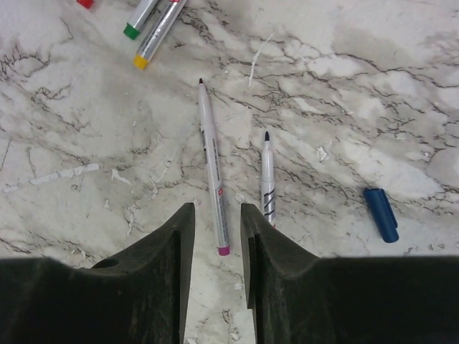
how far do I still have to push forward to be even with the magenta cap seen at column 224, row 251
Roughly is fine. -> About 1 cm
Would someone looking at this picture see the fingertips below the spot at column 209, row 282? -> No
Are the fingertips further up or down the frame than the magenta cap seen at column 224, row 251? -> Up
